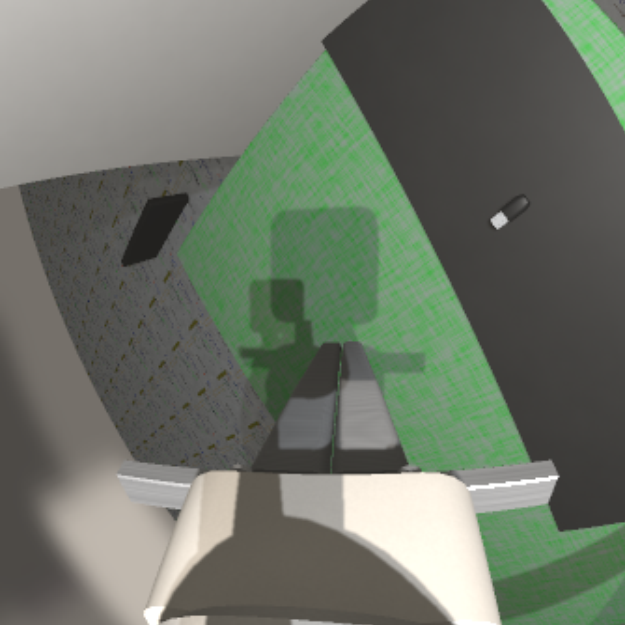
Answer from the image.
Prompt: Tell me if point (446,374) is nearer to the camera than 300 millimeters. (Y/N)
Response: N.

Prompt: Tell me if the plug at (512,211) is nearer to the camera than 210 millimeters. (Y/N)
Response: N.

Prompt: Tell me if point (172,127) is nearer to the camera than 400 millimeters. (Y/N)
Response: N.

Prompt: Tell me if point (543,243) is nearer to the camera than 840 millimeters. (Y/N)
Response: Y.

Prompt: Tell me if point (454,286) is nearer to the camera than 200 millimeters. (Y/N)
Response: N.

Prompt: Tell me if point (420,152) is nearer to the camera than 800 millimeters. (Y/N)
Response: Y.

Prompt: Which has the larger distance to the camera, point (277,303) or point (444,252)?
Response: Point (277,303).

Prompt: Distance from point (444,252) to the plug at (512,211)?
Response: 89 millimeters.

